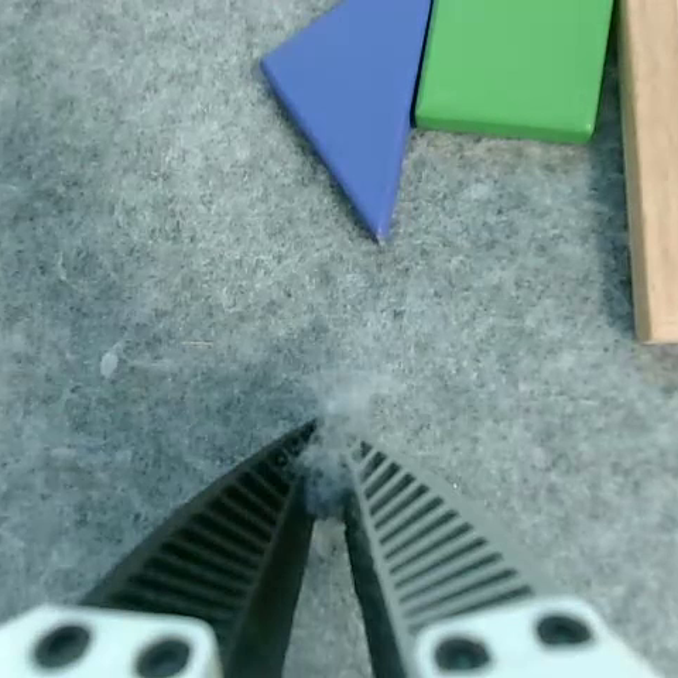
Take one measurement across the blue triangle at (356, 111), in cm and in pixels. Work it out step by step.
Real size ≈ 2.9 cm
Opposite edges: (278, 98), (409, 120)
Size in the image = √((409 − 278)² + (120 − 98)²) = 133 px
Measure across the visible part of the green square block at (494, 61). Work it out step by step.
Real size ≈ 3.5 cm
Opposite edges: (425, 54), (602, 72)
Size in the image = √((602 − 425)² + (72 − 54)²) = 178 px
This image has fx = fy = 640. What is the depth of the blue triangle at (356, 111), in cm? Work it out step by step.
Depth = focal length × real size / size in the image = 640 × 2.9 / 133 = 14.0 cm
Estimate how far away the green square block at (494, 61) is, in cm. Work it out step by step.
Depth = focal length × real size / size in the image = 640 × 3.5 / 178 = 12.6 cm
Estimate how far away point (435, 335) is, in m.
0.133
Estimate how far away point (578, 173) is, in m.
0.131
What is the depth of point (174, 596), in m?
0.086
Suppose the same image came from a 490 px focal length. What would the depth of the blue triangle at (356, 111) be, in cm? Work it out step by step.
Depth = focal length × real size / size in the image = 490 × 2.9 / 133 = 10.7 cm
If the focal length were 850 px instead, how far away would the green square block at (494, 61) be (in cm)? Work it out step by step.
Depth = focal length × real size / size in the image = 850 × 3.5 / 178 = 16.7 cm
